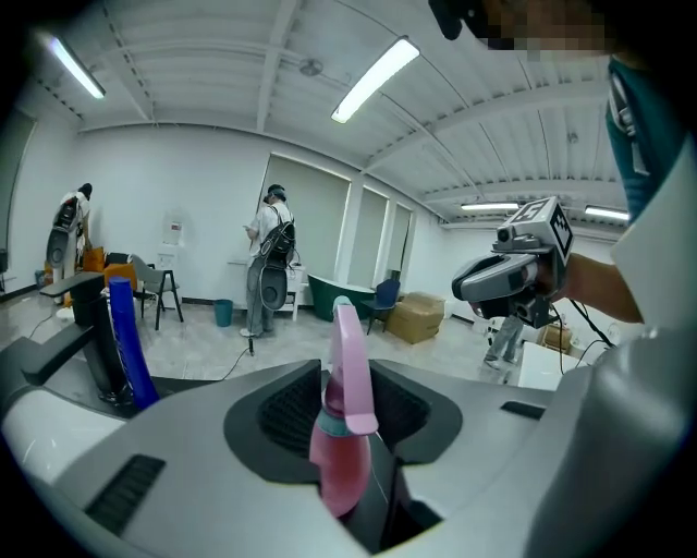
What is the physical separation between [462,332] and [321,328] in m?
3.027

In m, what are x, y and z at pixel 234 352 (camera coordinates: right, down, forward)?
(-1.169, 0.759, 1.402)

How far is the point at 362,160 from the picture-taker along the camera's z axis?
2811mm

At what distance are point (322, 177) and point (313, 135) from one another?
78.8 centimetres

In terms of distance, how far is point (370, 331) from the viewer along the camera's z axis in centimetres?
259.8

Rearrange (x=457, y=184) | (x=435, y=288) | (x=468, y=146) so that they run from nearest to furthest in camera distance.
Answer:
(x=468, y=146), (x=457, y=184), (x=435, y=288)

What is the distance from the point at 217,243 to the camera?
2157 mm

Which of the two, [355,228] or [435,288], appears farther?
[435,288]

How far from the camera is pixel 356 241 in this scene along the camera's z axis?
351.2 centimetres

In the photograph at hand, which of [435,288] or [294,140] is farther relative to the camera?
[435,288]

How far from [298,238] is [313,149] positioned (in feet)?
5.241

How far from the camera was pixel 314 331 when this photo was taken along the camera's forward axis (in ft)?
7.375

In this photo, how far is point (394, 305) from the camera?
8.515ft

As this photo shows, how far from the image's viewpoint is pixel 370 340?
2.285 m

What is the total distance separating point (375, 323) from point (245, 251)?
260.7 centimetres

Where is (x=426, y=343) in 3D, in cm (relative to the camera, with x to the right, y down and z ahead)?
(125.6, 106.1, 242.2)

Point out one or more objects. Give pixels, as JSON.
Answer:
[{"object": "spray bottle", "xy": [342, 437]}]

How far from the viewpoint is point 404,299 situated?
3013mm
